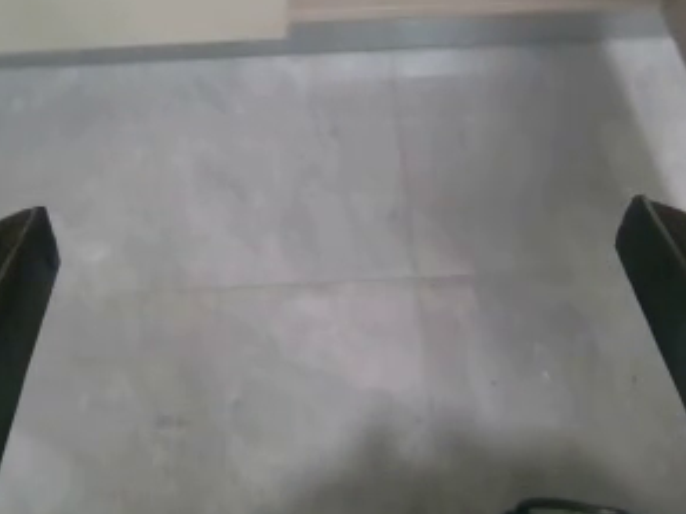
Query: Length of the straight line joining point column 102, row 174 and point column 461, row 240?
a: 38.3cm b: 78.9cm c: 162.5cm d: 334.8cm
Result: a: 38.3cm
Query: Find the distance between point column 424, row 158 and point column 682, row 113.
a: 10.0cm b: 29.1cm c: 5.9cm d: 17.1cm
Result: b: 29.1cm
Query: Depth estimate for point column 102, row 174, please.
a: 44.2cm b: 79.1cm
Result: b: 79.1cm
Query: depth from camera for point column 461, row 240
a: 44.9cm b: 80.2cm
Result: b: 80.2cm
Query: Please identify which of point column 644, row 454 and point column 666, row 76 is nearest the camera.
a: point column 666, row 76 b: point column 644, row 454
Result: b: point column 644, row 454
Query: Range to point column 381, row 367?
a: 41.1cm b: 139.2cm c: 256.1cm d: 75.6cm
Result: d: 75.6cm
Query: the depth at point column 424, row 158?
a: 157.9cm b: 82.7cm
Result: b: 82.7cm
